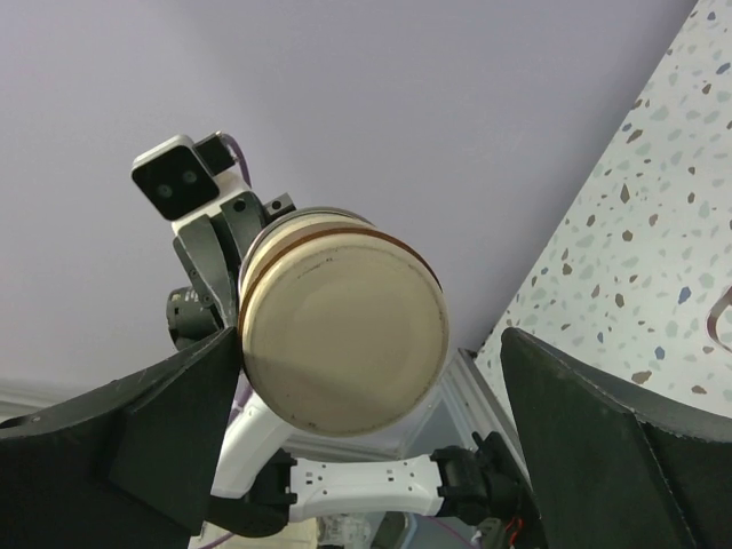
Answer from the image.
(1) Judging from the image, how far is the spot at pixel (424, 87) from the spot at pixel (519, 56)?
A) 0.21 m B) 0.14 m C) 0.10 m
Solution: B)
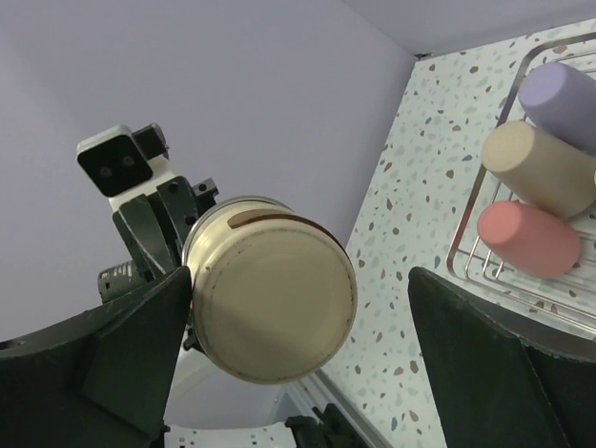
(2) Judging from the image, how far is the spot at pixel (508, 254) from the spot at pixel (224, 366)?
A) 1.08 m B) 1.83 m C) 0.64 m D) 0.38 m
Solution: D)
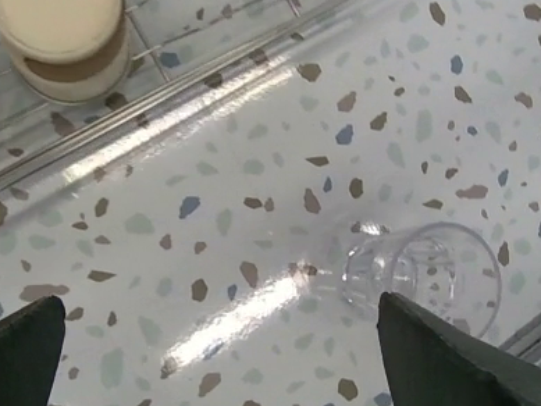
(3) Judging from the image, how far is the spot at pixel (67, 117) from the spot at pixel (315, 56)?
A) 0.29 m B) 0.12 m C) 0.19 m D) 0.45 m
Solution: C)
